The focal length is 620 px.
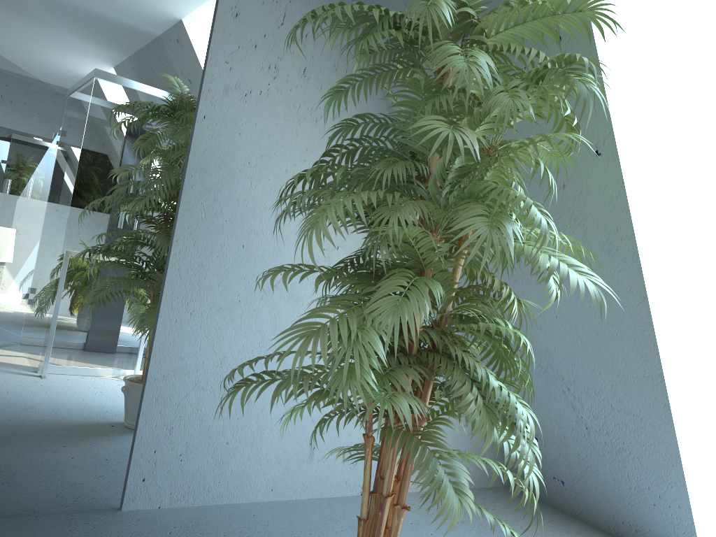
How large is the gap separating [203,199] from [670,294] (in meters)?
1.82

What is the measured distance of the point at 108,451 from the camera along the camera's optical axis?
2328 mm

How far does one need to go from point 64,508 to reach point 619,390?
7.26 feet

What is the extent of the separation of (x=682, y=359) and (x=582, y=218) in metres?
0.70

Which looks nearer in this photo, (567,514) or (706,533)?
(706,533)

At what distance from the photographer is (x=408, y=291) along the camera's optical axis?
1.45 metres

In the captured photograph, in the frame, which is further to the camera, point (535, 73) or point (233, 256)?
point (233, 256)

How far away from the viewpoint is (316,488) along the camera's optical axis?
2.86 m

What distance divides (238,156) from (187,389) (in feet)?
3.12

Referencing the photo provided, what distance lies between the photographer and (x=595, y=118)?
6.78 ft

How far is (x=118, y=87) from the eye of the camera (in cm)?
223

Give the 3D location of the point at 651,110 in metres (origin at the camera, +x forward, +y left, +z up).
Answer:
(2.15, -1.02, 0.55)

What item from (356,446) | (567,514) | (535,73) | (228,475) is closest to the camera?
(535,73)

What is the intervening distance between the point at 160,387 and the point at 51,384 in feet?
1.26

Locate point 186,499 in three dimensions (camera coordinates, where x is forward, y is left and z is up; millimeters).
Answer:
(2505, 694, -934)

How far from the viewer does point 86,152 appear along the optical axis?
2.19 meters

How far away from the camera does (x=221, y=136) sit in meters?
2.44

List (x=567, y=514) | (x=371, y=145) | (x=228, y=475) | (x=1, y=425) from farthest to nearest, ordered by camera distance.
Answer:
(x=567, y=514) → (x=228, y=475) → (x=1, y=425) → (x=371, y=145)

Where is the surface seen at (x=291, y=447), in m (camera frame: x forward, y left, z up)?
(2.76, 0.29, -0.80)

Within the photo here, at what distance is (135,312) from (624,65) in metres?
1.93

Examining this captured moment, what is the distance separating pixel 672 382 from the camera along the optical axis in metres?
2.40

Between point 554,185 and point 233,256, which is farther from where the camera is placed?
point 233,256

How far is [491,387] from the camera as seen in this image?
5.01 feet
